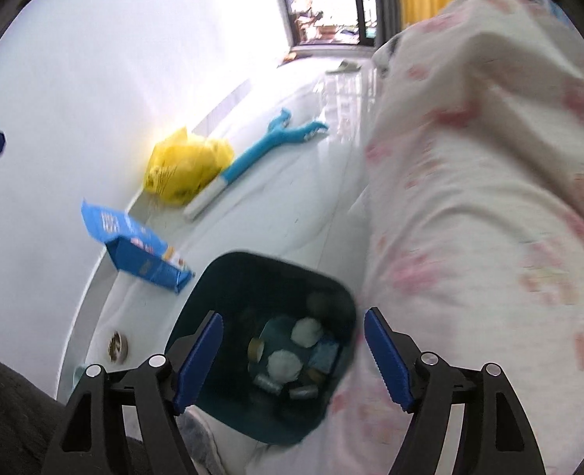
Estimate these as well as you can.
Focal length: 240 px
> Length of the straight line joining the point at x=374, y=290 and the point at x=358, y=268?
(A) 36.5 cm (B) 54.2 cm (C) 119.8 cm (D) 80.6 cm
A
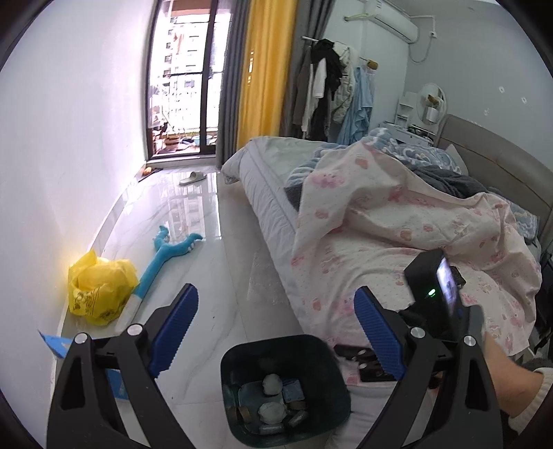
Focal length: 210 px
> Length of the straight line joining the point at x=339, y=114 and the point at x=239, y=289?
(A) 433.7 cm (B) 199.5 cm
B
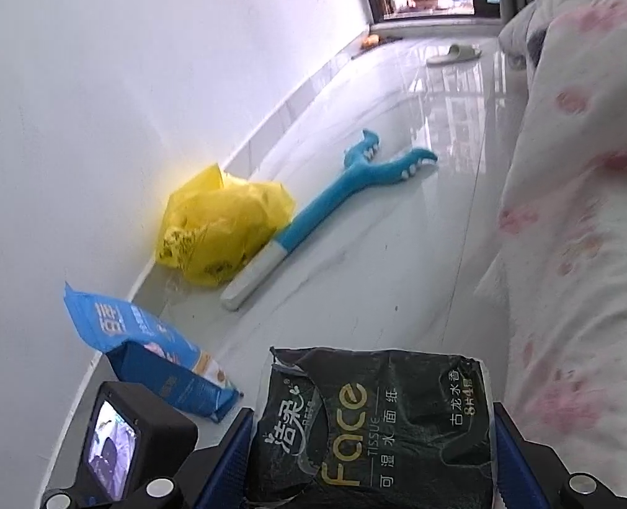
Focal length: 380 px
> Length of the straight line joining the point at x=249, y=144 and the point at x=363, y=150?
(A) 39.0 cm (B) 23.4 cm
A
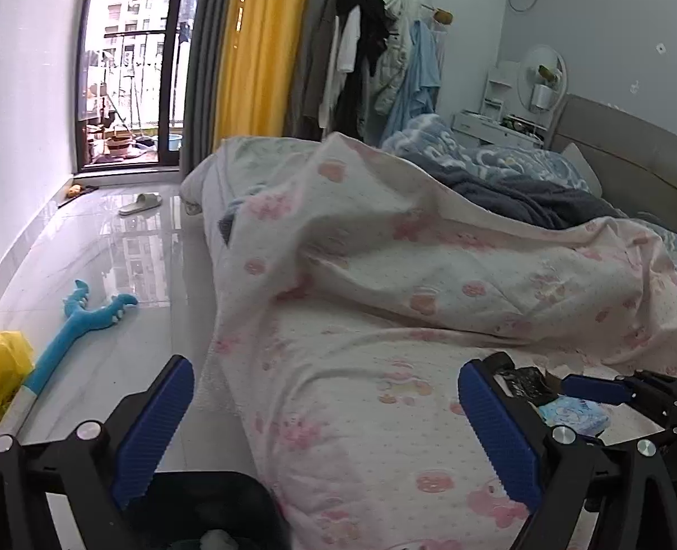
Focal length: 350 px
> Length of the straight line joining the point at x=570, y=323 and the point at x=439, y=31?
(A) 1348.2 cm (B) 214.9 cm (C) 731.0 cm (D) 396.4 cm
B
